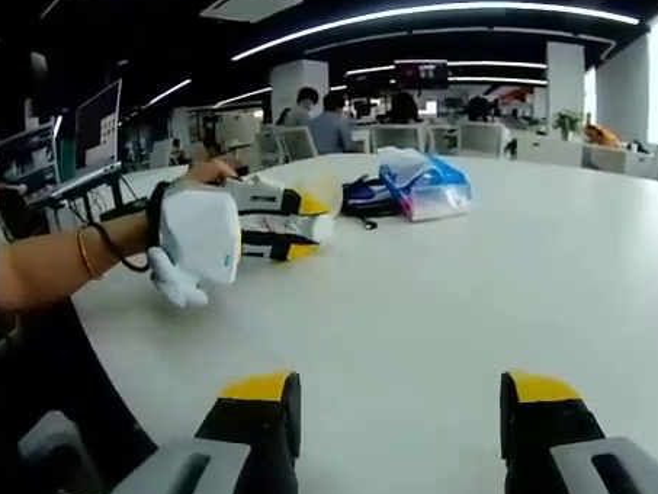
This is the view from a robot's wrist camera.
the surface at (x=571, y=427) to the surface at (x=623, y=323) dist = 0.2 m
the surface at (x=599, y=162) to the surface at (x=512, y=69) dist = 3.6 m
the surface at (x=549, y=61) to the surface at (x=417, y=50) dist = 2.7 m
